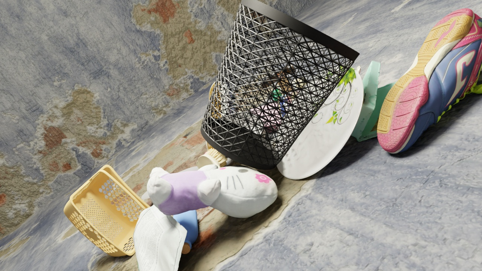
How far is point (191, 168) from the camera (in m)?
0.926
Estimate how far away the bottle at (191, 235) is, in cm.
64.1
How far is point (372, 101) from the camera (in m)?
0.587
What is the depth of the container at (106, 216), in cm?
77.5
